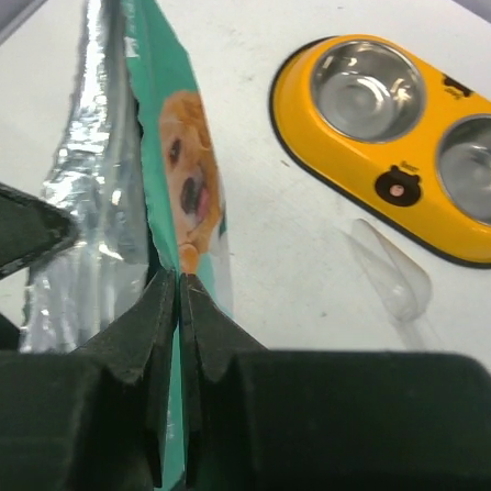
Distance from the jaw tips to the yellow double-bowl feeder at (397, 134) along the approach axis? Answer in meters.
0.322m.
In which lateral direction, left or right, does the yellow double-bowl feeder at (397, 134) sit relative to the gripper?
Right.
